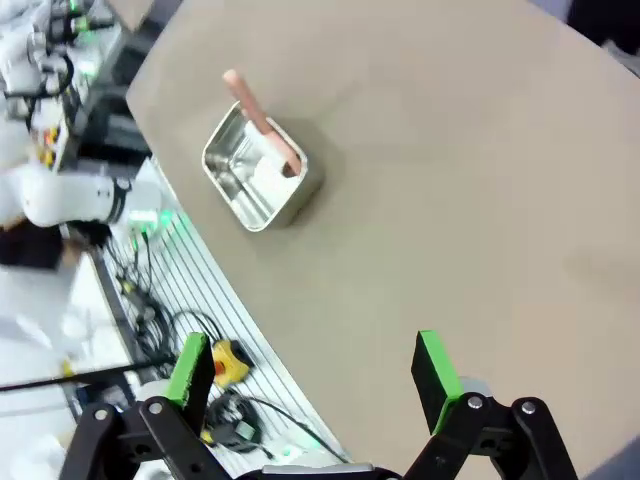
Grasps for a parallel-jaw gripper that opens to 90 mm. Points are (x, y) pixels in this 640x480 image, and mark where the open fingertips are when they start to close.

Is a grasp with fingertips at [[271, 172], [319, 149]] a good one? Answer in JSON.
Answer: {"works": true}

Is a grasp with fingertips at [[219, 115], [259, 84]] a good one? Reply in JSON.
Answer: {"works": false, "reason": "off_balance"}

